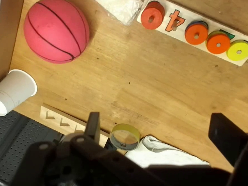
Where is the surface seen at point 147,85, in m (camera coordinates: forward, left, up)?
(0.487, -0.055, 0.016)

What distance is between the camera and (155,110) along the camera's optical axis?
1.717 ft

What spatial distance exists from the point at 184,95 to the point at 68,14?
0.985 ft

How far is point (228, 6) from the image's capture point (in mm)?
355

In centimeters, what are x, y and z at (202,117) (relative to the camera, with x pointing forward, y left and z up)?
(50.2, -18.7, -6.0)

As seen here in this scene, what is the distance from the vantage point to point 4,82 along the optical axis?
1.678 ft

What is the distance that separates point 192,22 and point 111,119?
0.329 metres

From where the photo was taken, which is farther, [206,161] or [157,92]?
[206,161]

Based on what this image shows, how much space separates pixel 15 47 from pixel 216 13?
1.511 feet

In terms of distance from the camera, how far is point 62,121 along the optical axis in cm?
61.7

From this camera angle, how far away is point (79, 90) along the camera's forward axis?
1.789 feet

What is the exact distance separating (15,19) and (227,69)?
0.461 m

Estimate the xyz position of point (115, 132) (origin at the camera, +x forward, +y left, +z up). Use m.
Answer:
(0.580, 0.026, -0.112)

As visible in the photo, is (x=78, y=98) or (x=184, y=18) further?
(x=78, y=98)

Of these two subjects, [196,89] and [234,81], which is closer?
[234,81]

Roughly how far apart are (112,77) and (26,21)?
8.58 inches

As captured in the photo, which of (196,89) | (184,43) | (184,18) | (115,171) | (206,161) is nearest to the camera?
(115,171)

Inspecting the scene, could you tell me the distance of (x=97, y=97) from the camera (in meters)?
0.545

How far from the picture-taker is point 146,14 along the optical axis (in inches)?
13.41

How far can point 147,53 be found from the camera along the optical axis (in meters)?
0.439

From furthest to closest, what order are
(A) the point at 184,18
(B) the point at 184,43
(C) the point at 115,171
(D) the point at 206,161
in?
(D) the point at 206,161 → (B) the point at 184,43 → (A) the point at 184,18 → (C) the point at 115,171

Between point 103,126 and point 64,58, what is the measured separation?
0.268 meters

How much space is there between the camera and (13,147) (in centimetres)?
103.4
